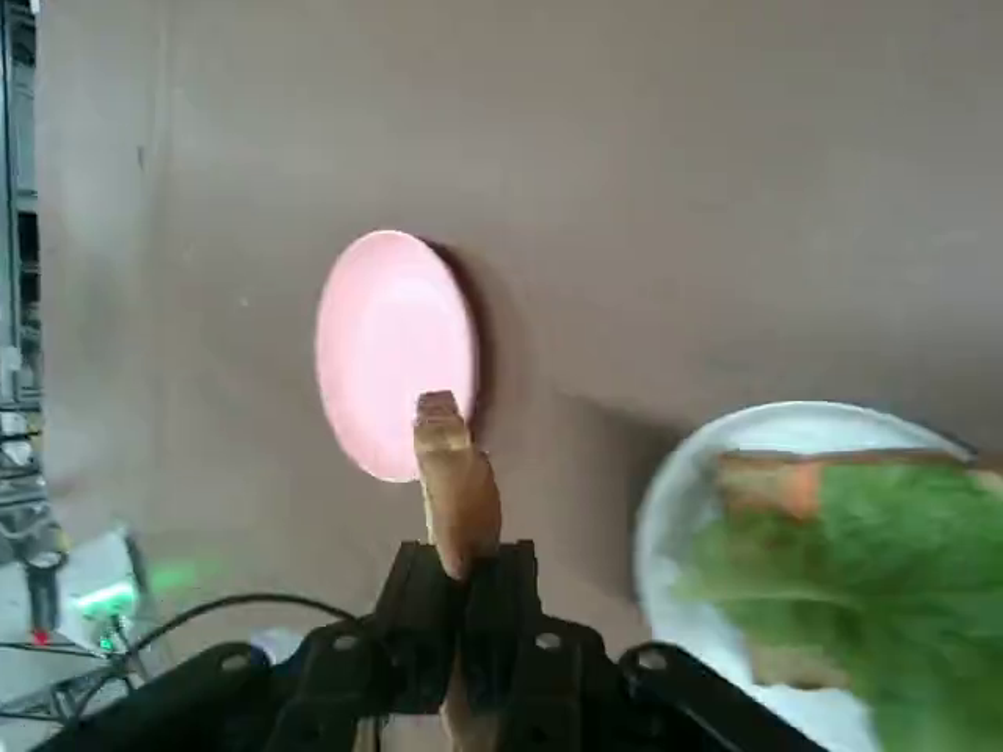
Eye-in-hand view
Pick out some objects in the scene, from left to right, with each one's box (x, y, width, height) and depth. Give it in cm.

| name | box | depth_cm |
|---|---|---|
| pink plate | [315, 230, 161, 253] | 50.3 |
| white plate | [635, 401, 338, 351] | 32.5 |
| green lettuce leaf | [675, 464, 328, 288] | 23.0 |

